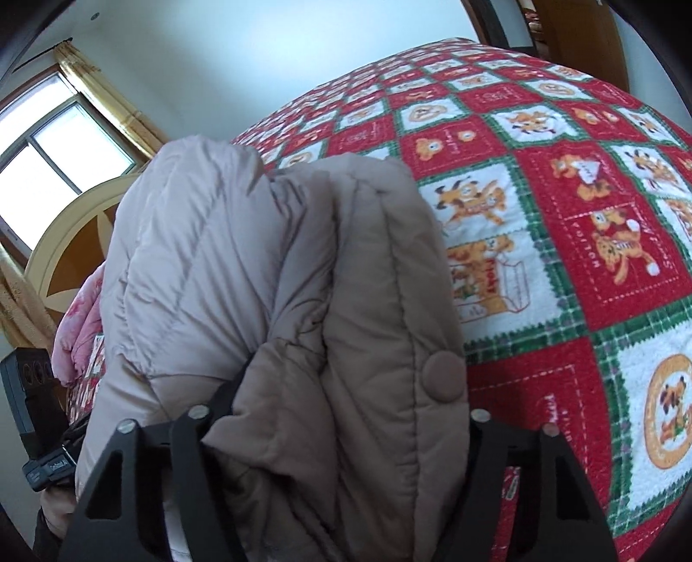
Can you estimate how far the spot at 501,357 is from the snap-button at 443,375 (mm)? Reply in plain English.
roughly 45 millimetres

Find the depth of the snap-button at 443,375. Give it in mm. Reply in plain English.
I'd estimate 75 millimetres.

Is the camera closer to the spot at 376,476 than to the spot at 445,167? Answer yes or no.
yes

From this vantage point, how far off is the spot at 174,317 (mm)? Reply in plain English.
About 103 millimetres.

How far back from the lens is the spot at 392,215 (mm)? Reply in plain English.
I'd estimate 101 millimetres.

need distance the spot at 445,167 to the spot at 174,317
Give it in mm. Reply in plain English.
Roughly 211 millimetres.

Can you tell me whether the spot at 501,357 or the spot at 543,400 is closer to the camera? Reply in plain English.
It's the spot at 543,400.

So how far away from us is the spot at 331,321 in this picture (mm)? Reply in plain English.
93 millimetres.

